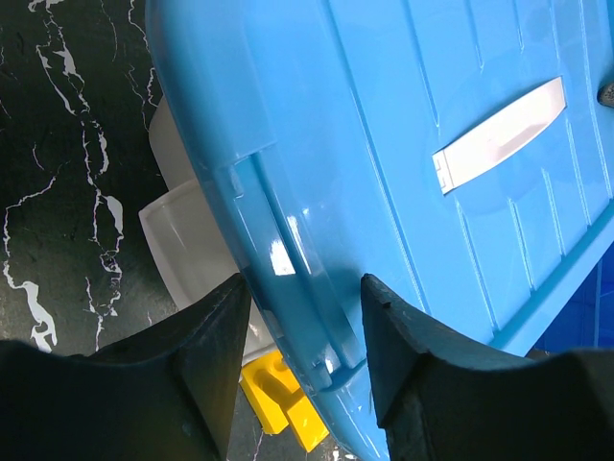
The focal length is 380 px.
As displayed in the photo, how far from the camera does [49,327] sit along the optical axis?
9.55 inches

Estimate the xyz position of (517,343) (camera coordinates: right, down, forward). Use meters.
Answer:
(0.115, 0.060, 0.205)

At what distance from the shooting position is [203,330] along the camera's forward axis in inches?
3.44

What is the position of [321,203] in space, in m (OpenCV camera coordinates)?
(0.005, -0.011, 0.137)

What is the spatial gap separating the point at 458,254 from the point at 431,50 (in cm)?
9.4

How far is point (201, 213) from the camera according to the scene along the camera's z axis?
5.74 inches

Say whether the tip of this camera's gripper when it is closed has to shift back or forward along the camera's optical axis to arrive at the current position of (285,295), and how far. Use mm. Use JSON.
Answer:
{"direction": "back", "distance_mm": 20}

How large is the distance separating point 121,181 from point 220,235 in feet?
0.505

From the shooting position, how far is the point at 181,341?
0.080 m

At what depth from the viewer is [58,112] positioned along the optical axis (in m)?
0.240

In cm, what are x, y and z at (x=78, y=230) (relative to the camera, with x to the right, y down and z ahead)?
(-15.5, -0.3, 24.9)

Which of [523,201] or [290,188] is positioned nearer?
[290,188]

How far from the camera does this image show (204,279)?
0.490ft

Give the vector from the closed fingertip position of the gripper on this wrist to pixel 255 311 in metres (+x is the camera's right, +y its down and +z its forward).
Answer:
(-0.020, 0.012, 0.004)

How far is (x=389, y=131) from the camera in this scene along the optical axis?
15.4cm

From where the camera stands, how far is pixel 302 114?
131 mm

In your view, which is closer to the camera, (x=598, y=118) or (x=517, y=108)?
(x=517, y=108)

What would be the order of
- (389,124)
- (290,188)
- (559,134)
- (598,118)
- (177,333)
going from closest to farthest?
1. (177,333)
2. (290,188)
3. (389,124)
4. (559,134)
5. (598,118)

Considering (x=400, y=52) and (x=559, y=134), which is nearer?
(x=400, y=52)

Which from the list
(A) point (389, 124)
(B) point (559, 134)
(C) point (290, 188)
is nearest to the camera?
(C) point (290, 188)

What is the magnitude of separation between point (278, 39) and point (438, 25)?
8.4 centimetres

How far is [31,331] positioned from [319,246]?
21.7 cm

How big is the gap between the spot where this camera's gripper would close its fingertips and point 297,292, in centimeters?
1.8

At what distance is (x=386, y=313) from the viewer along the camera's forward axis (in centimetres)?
10.3

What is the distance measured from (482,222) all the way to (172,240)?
0.148 meters

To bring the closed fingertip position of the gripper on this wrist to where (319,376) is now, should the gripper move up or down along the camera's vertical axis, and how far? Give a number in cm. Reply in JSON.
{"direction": "down", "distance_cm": 3.3}

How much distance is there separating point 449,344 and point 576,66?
0.252 m
